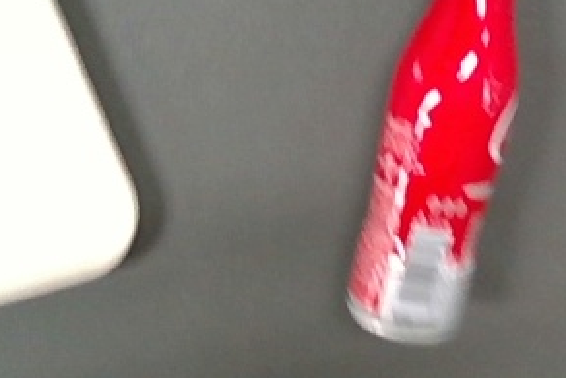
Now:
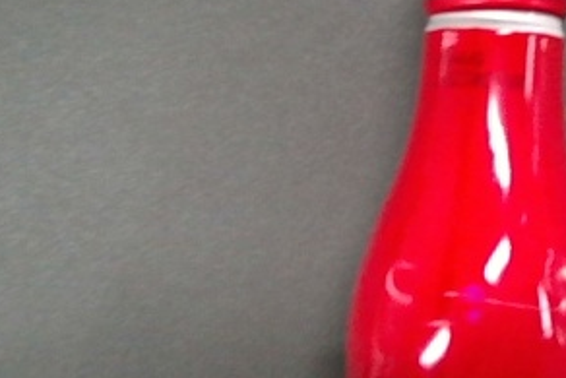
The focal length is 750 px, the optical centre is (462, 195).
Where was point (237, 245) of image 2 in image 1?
[334, 35]
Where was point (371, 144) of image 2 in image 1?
out of view
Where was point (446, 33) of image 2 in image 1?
out of view
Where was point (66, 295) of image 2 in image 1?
[240, 46]
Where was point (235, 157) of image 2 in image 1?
out of view
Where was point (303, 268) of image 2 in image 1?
[367, 53]
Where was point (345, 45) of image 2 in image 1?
out of view
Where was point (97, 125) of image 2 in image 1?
out of view
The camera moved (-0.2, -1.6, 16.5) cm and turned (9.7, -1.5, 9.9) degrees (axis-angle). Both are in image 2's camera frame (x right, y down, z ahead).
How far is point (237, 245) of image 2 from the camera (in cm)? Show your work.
Same point in image 1: (334, 35)
Lens distortion: small
With the camera's turn undone = (334, 35) rotated by (-9.7, 1.5, -9.9) degrees = (342, 186)
Disparity in x = 342 - 237 = 105 px
Pixels from centre = 342 - 462 = -120 px
Depth = (focal length × move right - pixels from centre × move ahead) / disparity = (750 × (-0.2) - (-120) × 16.5) / 105 = (-150 - (-1980)) / 105 = 1830 / 105 = 17.4 cm
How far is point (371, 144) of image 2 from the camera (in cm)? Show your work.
Same point in image 1: out of view, so can't triangulate
Estimated depth ≈ 17.5 cm
